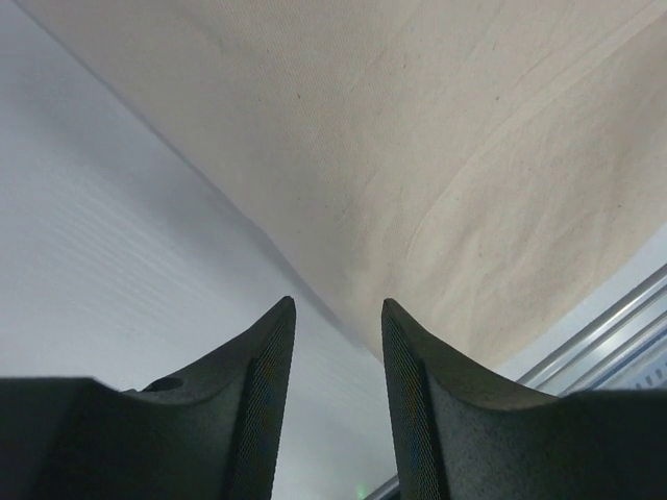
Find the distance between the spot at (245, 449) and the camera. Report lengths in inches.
3 in
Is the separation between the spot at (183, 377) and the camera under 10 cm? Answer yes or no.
yes
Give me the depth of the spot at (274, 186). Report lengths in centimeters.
20 cm
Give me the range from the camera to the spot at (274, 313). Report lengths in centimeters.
12 cm
